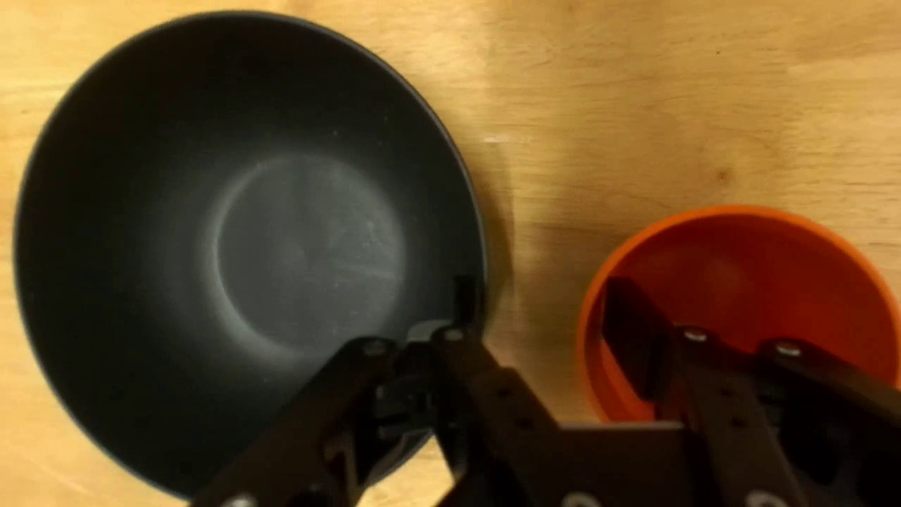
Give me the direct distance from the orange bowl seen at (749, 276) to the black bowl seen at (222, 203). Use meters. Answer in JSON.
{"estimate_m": 0.225}
